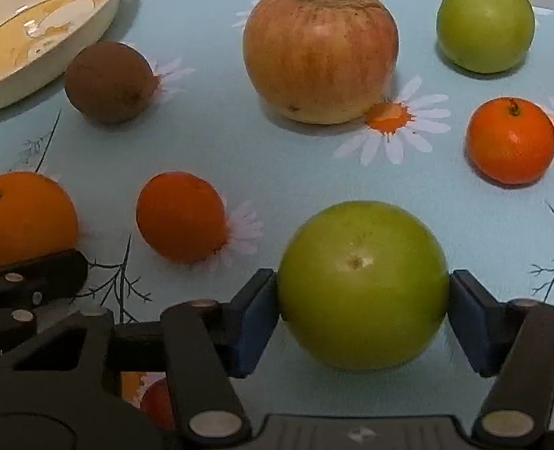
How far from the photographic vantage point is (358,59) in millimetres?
192

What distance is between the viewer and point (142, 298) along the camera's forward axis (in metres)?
0.199

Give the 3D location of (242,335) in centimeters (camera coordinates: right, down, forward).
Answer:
(-0.8, 2.3, 10.4)

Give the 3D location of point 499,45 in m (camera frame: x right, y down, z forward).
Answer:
(0.107, -0.087, 0.212)

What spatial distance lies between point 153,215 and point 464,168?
13.1 centimetres

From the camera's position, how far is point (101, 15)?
12.09 inches

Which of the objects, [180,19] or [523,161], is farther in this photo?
[180,19]

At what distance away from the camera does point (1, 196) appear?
18.9cm

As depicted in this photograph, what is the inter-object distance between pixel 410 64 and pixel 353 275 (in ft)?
0.577

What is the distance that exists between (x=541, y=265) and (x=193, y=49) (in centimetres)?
24.2

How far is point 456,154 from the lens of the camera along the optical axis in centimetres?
21.0

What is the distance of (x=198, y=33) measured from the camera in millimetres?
315

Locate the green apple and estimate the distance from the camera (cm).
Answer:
(363, 286), 11.6 cm

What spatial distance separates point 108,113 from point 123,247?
82mm

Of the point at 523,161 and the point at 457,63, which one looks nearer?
the point at 523,161

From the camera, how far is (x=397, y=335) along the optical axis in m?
0.118

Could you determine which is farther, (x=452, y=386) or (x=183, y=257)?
(x=183, y=257)

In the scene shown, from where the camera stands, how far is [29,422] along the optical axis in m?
0.059
